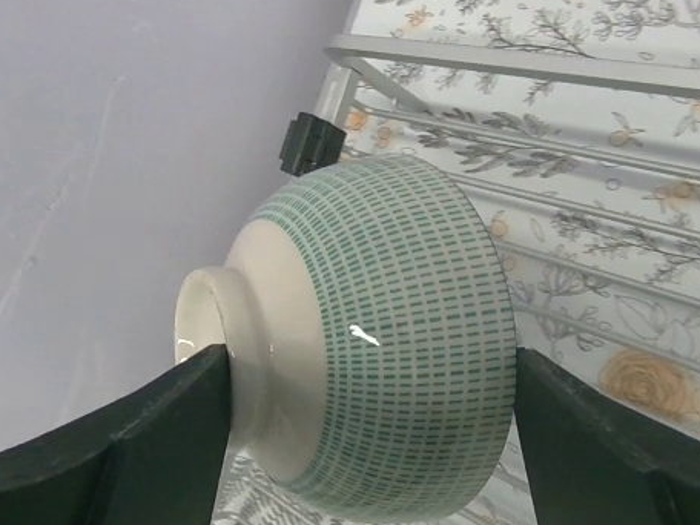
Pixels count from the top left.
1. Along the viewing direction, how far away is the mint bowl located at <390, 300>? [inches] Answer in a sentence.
The z-distance from the camera to the mint bowl located at <390, 300> is 5.3 in.
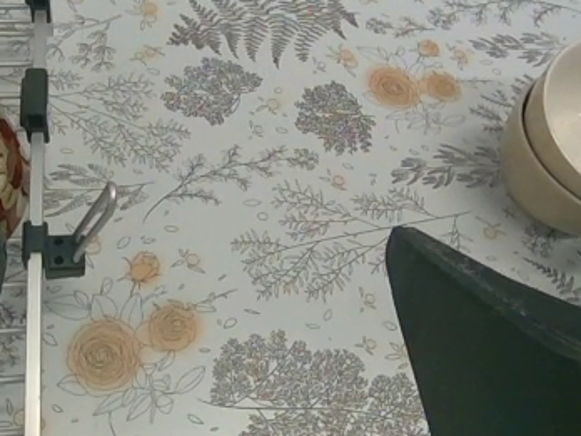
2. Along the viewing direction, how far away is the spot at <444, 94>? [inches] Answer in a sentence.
The z-distance from the camera to the spot at <444, 94> is 20.0 in.
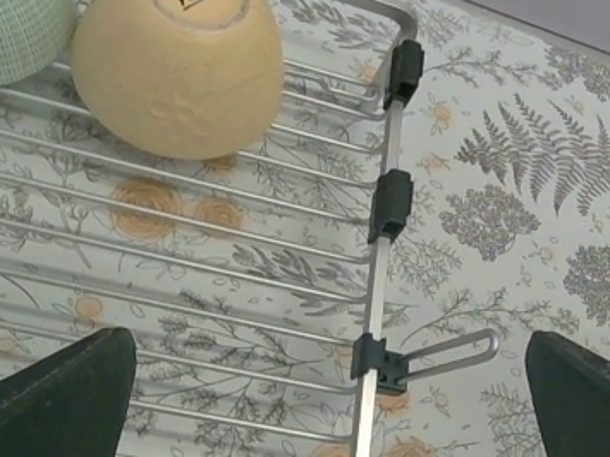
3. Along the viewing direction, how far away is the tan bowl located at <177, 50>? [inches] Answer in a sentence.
The z-distance from the camera to the tan bowl located at <177, 50> is 12.2 in.
